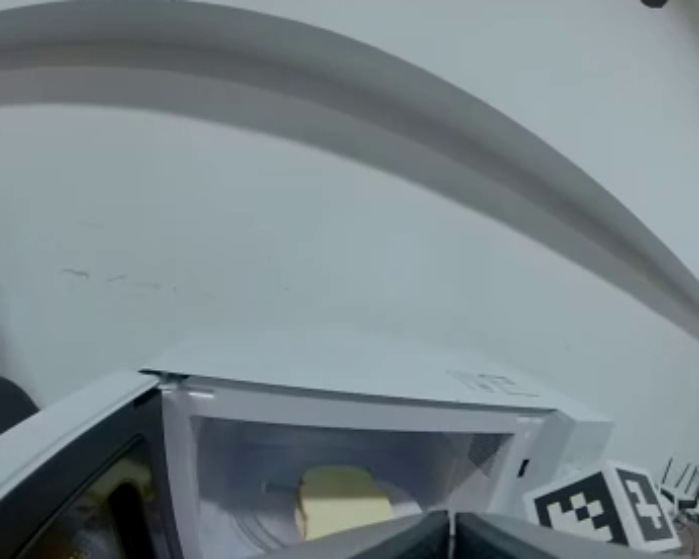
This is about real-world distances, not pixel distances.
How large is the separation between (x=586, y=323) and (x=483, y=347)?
17.02 inches

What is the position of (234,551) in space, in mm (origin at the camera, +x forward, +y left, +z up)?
(246, 143, -264)

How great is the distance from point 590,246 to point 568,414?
2.757 ft

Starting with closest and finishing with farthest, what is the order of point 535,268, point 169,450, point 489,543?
point 489,543 → point 169,450 → point 535,268

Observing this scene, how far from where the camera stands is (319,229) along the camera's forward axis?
681 millimetres

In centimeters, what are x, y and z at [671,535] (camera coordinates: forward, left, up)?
(7.5, -19.4, -15.4)

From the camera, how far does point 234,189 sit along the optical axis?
656 mm

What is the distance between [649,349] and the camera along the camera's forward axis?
0.879 m

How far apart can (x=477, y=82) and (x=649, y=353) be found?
127.4 cm

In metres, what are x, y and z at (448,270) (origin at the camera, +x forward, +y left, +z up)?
(0.726, -0.235, 0.028)

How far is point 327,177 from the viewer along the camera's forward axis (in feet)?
2.248

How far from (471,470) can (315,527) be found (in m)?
0.188

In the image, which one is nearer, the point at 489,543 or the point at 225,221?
the point at 489,543

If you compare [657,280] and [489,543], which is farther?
[657,280]

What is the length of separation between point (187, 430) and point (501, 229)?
0.785 m

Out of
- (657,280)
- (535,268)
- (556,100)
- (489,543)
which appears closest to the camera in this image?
(489,543)

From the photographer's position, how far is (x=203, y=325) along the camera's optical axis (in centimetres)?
63.7

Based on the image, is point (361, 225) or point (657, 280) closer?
point (361, 225)

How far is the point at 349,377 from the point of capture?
246 mm

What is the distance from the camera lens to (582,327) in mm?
804

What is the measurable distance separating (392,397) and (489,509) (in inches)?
7.49

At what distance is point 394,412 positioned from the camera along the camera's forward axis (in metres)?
0.219

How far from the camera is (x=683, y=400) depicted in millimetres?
953
